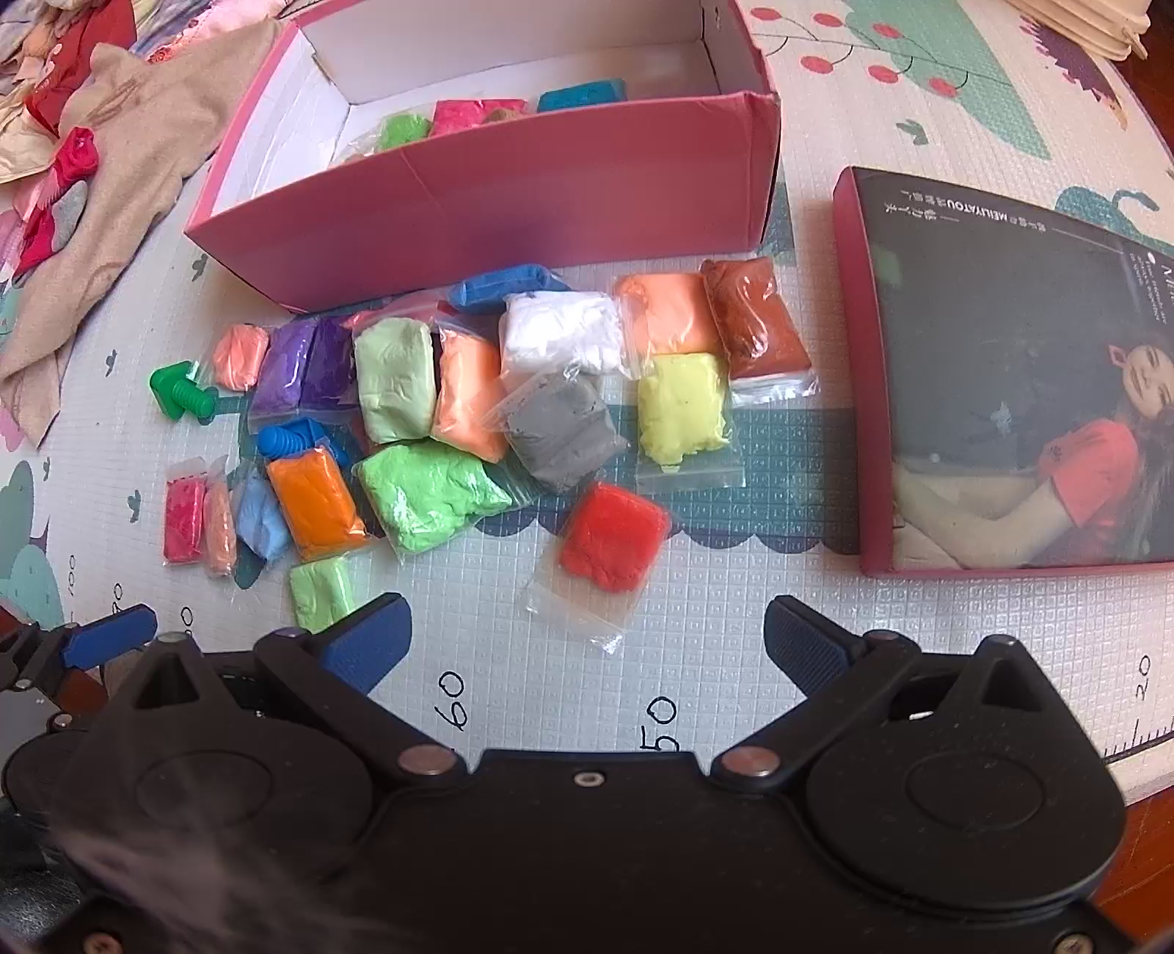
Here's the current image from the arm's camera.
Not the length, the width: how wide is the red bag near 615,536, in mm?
43 millimetres
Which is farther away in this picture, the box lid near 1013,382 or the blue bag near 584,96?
The blue bag
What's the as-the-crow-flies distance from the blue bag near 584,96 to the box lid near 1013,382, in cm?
27.3 centimetres
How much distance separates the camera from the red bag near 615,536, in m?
0.235 metres
